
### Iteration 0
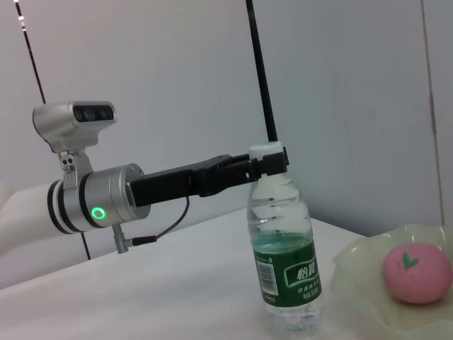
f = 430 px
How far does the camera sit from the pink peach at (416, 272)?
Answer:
43.6cm
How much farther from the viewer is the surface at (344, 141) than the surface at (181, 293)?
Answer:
10.3cm

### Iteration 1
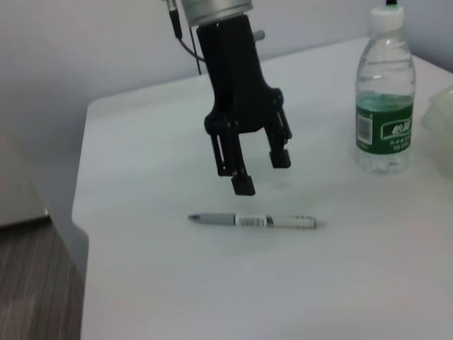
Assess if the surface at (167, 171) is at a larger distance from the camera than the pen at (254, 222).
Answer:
Yes
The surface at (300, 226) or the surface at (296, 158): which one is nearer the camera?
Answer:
The surface at (300, 226)
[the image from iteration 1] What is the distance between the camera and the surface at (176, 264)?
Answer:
42.3cm
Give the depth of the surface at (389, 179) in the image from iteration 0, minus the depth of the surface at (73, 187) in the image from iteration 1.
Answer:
-31.2cm
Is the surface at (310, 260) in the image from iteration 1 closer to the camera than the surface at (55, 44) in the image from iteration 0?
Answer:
Yes
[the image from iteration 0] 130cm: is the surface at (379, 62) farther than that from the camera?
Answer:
No
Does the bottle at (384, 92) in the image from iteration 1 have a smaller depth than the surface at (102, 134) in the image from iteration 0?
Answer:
Yes
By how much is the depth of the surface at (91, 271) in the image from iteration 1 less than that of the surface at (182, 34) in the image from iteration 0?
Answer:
35.9cm
